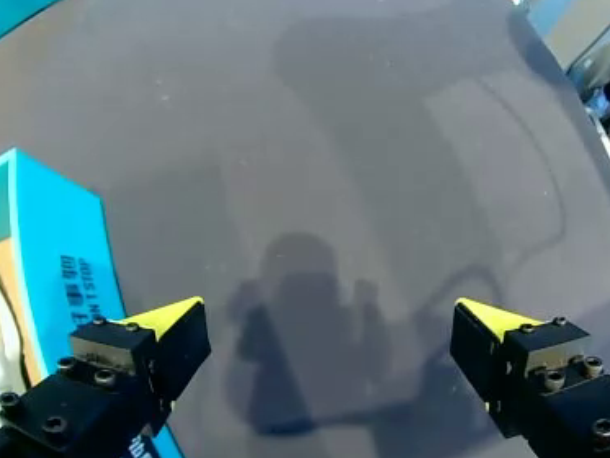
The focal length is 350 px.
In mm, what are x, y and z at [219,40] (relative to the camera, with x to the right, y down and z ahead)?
(-110, -228, 372)

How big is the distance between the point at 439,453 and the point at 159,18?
631mm

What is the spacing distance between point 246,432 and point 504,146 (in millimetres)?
419

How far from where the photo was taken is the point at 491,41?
14.72 inches

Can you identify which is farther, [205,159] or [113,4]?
[113,4]

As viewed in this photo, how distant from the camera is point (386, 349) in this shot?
0.314 m

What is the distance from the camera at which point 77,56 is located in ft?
1.222

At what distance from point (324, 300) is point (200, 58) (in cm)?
31.0

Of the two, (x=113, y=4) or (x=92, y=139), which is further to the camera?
(x=113, y=4)

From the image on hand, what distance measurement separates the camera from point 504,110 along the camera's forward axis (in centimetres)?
35.5

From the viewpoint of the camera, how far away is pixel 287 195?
33.9 centimetres

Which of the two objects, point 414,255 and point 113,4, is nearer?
point 414,255

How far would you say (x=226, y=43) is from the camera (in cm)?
37.1

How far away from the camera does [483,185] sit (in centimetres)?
34.0

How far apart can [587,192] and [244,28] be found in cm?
49.5

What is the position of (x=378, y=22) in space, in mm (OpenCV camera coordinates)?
(92, -262, 377)

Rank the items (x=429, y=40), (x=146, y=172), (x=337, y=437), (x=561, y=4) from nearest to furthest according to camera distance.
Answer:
(x=337, y=437) → (x=146, y=172) → (x=429, y=40) → (x=561, y=4)

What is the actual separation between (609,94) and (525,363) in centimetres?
166.2

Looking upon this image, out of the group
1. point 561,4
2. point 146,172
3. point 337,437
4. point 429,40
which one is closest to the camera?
point 337,437

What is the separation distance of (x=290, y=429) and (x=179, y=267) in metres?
0.192

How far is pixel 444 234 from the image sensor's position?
1.088ft

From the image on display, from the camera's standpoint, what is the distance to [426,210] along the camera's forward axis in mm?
336

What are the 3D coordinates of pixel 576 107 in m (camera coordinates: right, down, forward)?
(0.386, -0.158, 0.357)
